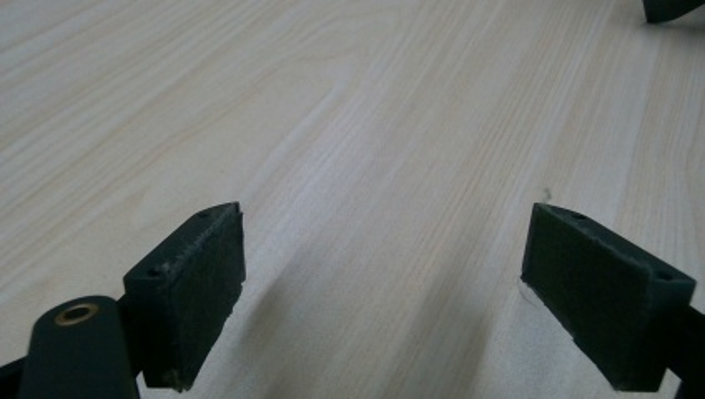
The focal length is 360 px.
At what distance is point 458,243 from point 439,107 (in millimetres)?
64

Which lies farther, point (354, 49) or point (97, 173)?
point (354, 49)

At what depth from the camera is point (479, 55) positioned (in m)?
0.176

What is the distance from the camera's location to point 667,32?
19.1 cm

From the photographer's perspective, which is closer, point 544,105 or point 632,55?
point 544,105

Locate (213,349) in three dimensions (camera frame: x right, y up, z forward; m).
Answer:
(-0.041, -0.044, 0.106)

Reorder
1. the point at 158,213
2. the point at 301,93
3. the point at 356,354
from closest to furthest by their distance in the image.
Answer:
the point at 356,354 < the point at 158,213 < the point at 301,93

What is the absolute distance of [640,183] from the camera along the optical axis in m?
0.140

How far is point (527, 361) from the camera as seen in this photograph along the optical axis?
0.351 feet

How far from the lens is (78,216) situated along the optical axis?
0.411ft

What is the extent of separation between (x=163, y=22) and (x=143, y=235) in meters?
0.119

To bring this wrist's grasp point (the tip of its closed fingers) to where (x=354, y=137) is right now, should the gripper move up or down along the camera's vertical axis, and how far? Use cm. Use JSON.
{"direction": "up", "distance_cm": 3.3}

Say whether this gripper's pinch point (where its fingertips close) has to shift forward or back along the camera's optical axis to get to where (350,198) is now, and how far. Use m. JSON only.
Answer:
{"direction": "forward", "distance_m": 0.019}

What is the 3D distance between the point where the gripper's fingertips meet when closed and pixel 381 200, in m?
0.021

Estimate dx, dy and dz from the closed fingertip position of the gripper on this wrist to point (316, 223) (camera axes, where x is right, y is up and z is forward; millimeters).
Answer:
(-22, -1, 14)

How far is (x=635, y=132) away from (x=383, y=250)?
125 millimetres

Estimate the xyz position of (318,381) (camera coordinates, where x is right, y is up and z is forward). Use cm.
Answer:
(-1.0, -5.2, 10.3)

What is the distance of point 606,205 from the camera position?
0.443ft

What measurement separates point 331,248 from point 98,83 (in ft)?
0.425

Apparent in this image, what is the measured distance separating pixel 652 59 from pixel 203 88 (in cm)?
21.8

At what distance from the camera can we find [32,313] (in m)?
0.109

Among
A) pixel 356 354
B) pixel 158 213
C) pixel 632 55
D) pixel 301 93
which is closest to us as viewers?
pixel 356 354

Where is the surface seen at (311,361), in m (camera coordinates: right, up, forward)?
(-0.012, -0.047, 0.105)

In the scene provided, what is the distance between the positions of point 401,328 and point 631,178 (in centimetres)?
11.1

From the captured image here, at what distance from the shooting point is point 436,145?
14.6 centimetres

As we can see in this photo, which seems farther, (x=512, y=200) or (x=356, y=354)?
(x=512, y=200)

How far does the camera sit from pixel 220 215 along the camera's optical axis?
0.272 ft
